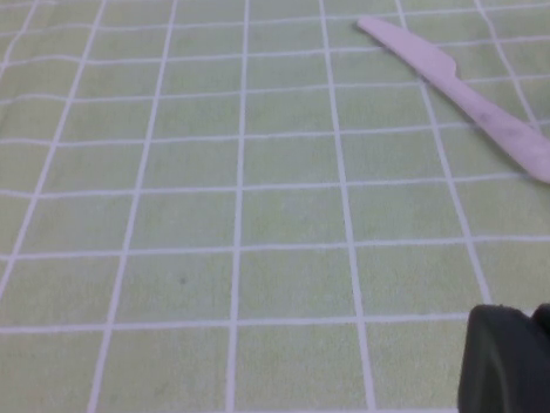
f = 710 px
> Quick one: how much further out is point column 389, row 244 than point column 259, row 401?
Approx. 5.4 centimeters.
> Quick one: how much further out is point column 399, row 13 than point column 144, row 112?
Approx. 6.4 centimeters.
> Quick one: how much further out is point column 136, row 156 than point column 59, row 361?
Approx. 9.3 centimeters.
> Measure point column 259, row 401 to point column 389, row 244, straight line.
Approx. 9.2 centimeters.
> depth from camera for point column 521, row 107
Approx. 36.9 centimeters.
